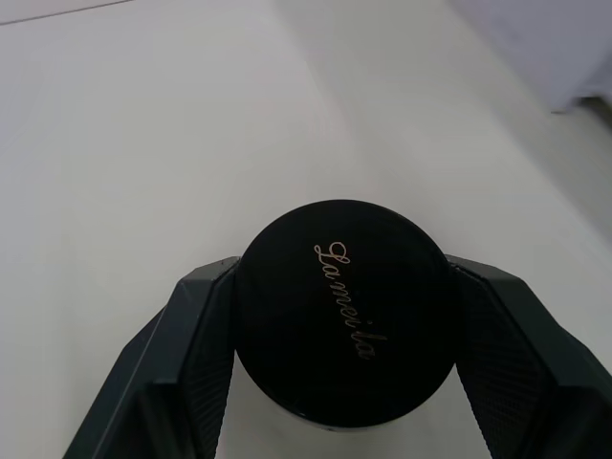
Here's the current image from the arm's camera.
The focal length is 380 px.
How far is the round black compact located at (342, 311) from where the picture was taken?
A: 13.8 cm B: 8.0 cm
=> B
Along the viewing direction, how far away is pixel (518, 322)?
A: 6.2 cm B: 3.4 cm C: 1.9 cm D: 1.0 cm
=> A
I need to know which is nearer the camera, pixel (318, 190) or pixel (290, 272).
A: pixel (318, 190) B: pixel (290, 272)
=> B
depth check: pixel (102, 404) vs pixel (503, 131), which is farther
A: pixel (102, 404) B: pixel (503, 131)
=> B
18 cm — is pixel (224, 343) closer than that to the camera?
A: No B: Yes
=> B
